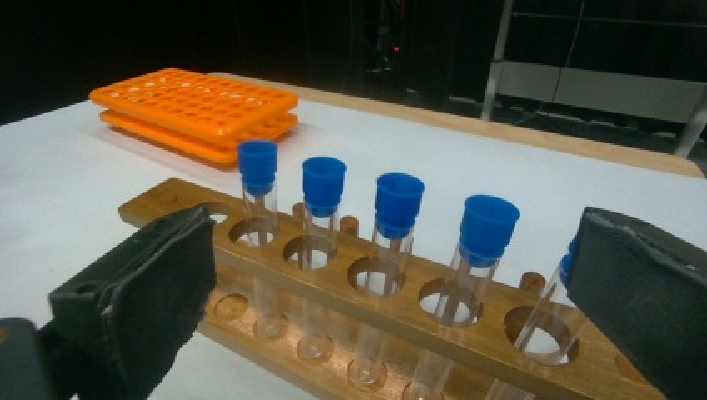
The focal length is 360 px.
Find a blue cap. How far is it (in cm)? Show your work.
Location: (325, 170)
Edge pixels: (324, 157), (324, 215)
Span in the image = 215 - 157 = 58 px
True span ≈ 2.2 cm
Depth = focal length · true span / span in the image = 360 · 2.2 / 58 = 13.7 cm
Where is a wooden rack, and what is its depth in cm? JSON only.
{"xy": [597, 377], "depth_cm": 10.7}
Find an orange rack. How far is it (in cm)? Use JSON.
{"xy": [195, 112], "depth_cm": 38.7}
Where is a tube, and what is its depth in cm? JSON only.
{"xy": [492, 215], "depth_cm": 10.7}
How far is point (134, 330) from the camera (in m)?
0.059
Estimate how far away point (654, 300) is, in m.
0.064
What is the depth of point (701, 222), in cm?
29.9
